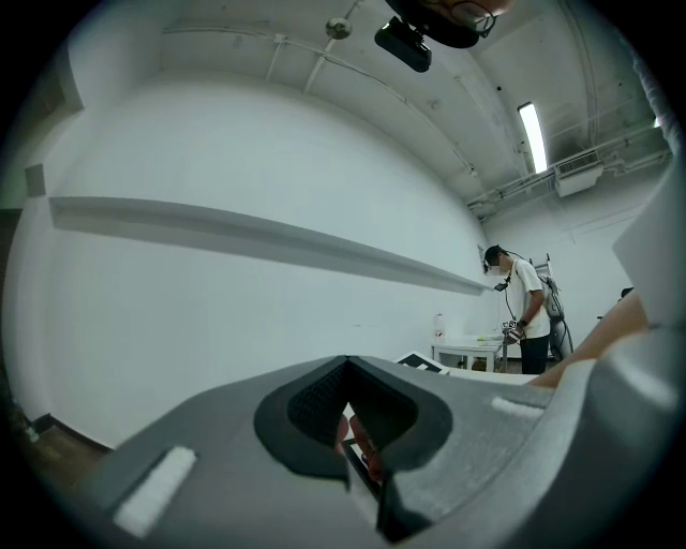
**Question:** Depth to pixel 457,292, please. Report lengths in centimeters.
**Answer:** Approx. 173.2 cm

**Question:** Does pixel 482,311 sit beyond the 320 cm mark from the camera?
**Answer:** No

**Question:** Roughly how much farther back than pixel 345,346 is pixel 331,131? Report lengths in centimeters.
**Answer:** Approx. 15.6 cm

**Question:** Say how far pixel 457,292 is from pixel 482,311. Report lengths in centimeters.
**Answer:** Approx. 106.6 cm

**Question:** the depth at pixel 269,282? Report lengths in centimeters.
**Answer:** Approx. 78.7 cm

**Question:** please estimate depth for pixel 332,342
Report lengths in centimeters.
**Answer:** Approx. 88.6 cm

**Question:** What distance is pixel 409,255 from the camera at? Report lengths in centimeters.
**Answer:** Approx. 118.9 cm

